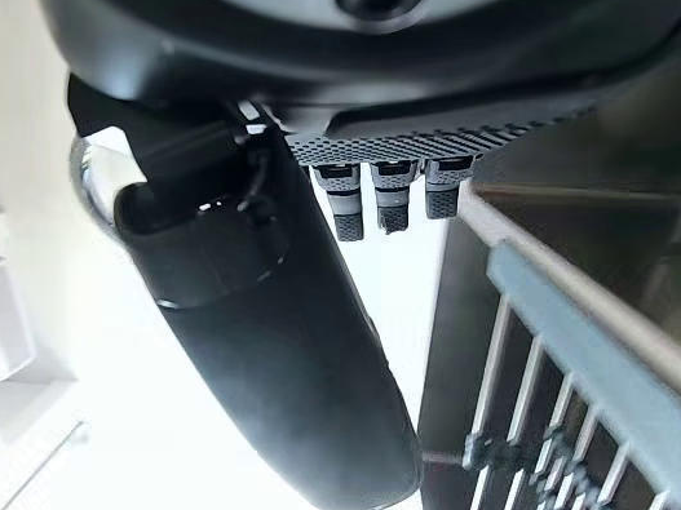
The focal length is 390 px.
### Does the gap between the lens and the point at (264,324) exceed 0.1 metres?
no

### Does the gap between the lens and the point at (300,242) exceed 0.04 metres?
yes

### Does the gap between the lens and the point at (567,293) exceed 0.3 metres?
no

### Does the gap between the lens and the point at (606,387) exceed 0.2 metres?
no

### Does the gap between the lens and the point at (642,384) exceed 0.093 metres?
yes

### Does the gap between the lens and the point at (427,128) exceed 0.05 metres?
yes

